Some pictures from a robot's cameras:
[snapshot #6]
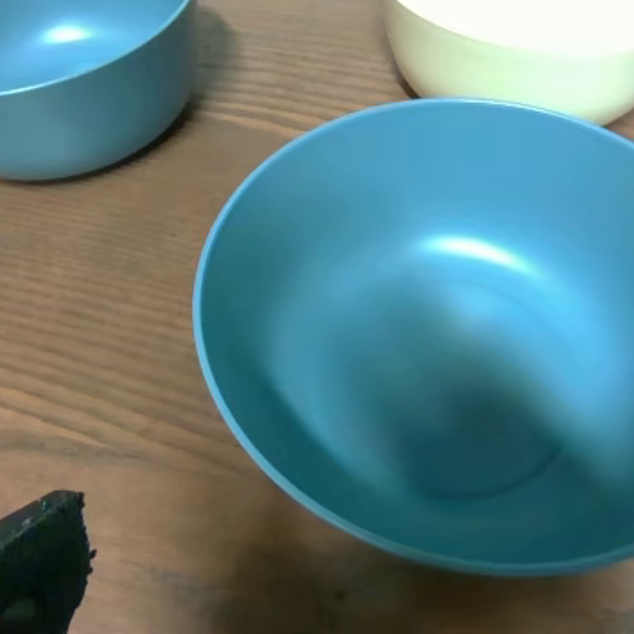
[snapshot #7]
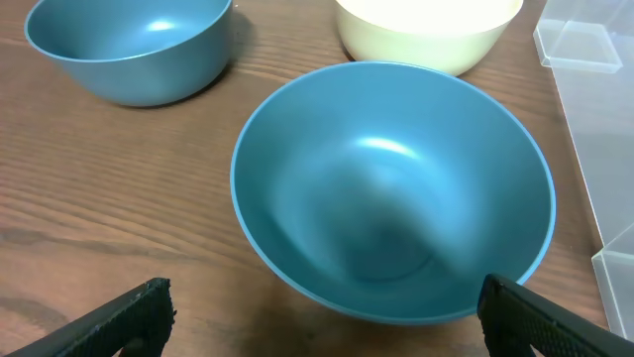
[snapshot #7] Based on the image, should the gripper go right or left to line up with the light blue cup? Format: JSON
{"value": "left"}

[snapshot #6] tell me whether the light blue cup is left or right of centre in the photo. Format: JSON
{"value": "left"}

